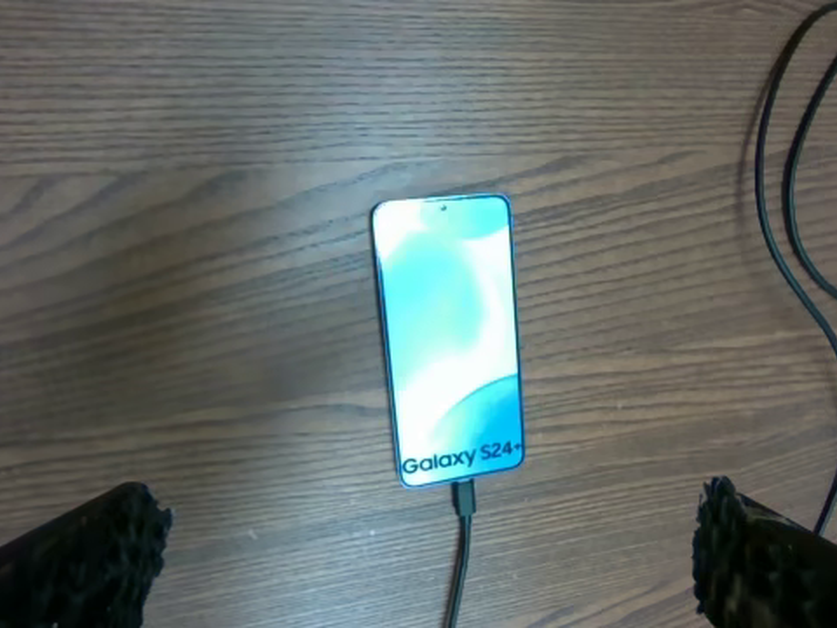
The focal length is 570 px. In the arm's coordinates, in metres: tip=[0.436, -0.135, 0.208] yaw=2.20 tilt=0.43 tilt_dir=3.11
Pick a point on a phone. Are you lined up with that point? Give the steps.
Phone: at (440, 236)
Spot straight below the gripper: (324, 329)
Gap right in the image ≈ 0.060 m
Gap up in the image ≈ 0.049 m
Image right, in the arm's axes = (cos(yaw), sin(yaw)) = (cos(2.20), sin(2.20)) = (-0.589, 0.808)
Image up, in the arm's axes = (-sin(yaw), cos(yaw)) = (-0.808, -0.589)
Move = gap right × image right + gap up × image up = 0.060 × (-0.589, 0.808) + 0.049 × (-0.808, -0.589) = (-0.075, 0.020) m
New position = tip + move = (0.436, -0.135) + (-0.075, 0.020) = (0.361, -0.115) m
Length of the move = √((-0.075)² + 0.020²) = 0.078 m
Lined up (within 0.02 m)? 0.078 ≥ 0.02, so no
